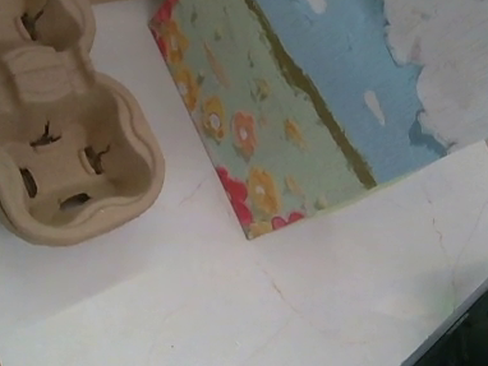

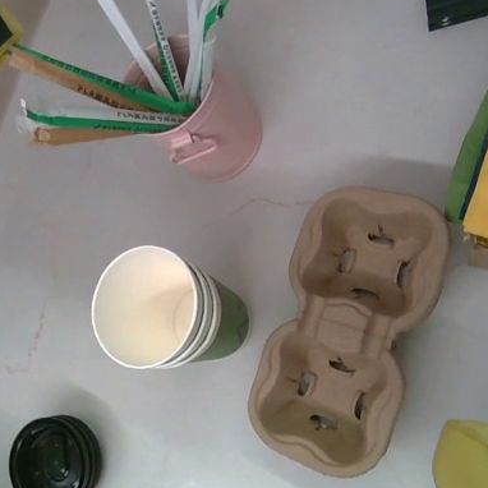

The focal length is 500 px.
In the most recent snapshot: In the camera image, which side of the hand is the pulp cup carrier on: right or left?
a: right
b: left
a
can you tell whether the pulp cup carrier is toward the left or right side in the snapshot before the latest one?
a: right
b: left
b
